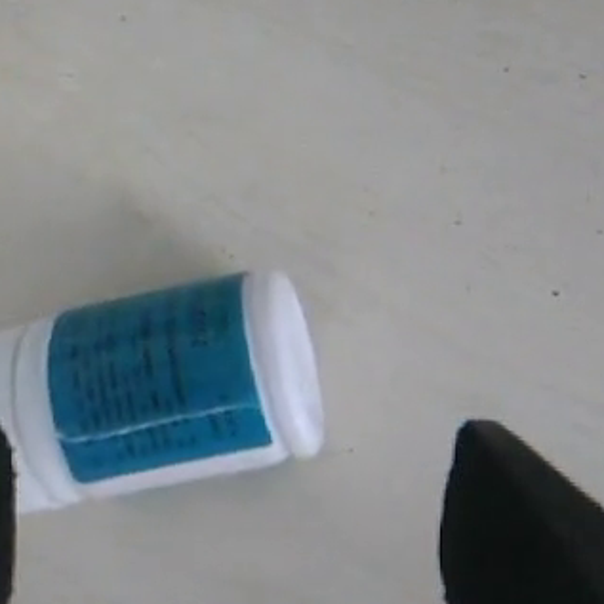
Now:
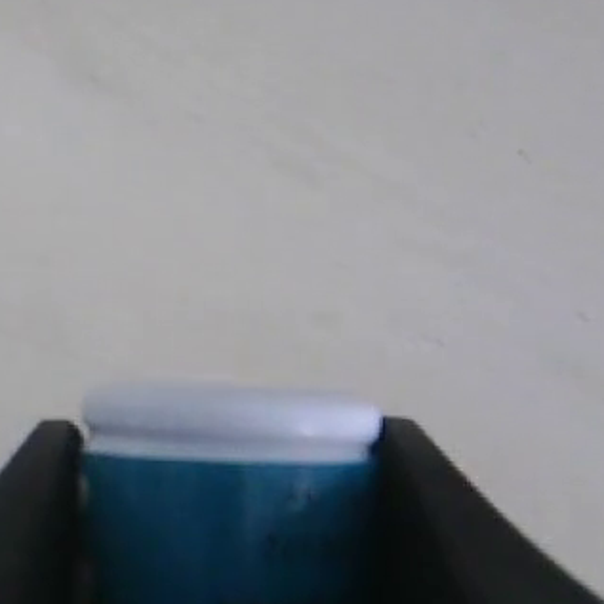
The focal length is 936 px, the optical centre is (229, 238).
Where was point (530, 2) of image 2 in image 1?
[551, 123]
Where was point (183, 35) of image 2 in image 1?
[198, 161]
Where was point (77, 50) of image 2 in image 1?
[98, 177]
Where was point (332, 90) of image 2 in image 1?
[340, 215]
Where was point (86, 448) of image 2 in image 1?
on the gripper
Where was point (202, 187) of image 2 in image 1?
hidden
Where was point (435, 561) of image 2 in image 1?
on the gripper
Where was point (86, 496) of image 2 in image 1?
on the gripper
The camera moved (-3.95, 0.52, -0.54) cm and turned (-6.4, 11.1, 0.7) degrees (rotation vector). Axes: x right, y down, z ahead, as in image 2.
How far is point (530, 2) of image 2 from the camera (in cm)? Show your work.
Match in image 1: (551, 123)
Lens distortion: small
Without the rotation = (551, 123) rotated by (6.4, -11.1, -0.7) degrees = (361, 20)
Parallax in x = 361 - 530 = -169 px
Pixels from centre = 361 - 229 = 132 px
Depth = (focal length * move right - pixels from centre * move ahead) / parallax = (936 * (-3.95) - 132 * (-0.54)) / (-169) = (-3697.2 - (-71.28)) / (-169) = -3625.92 / (-169) = 21.5 cm
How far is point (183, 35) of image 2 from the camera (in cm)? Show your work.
Match in image 1: (198, 161)
Lens distortion: small
Without the rotation = (198, 161) rotated by (6.4, -11.1, -0.7) degrees = (9, 52)
Parallax in x = 9 - 183 = -174 px
Pixels from centre = 9 - 229 = -220 px
Depth = (focal length * move right - pixels from centre * move ahead) / parallax = (936 * (-3.95) - (-220) * (-0.54)) / (-174) = (-3697.2 - 118.8) / (-174) = -3816 / (-174) = 21.9 cm
